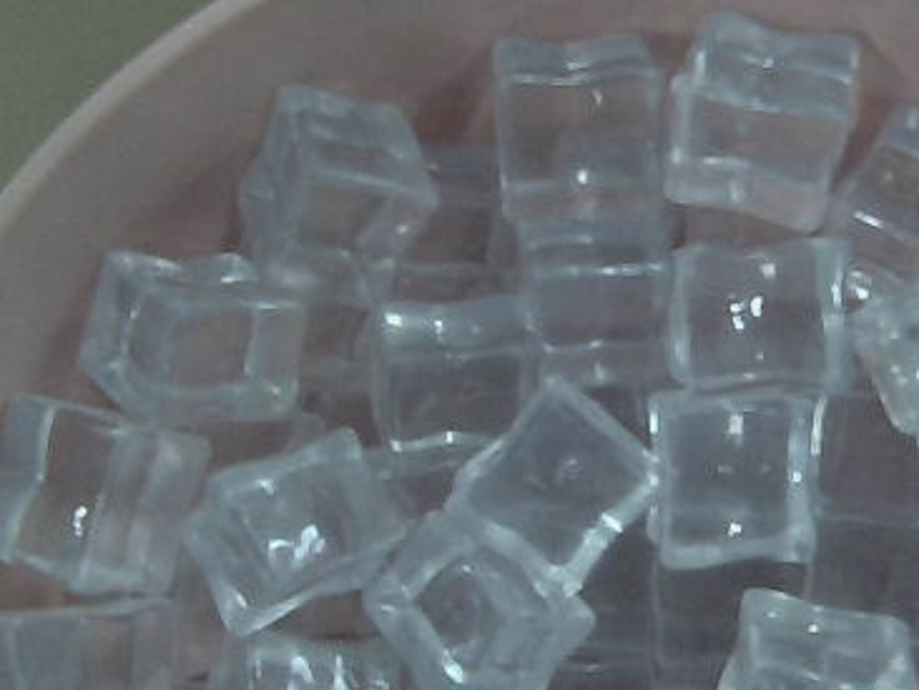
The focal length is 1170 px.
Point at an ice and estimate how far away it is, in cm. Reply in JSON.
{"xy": [91, 490], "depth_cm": 16.0}
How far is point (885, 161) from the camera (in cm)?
16.8
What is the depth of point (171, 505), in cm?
16.5
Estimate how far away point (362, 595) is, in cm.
16.7
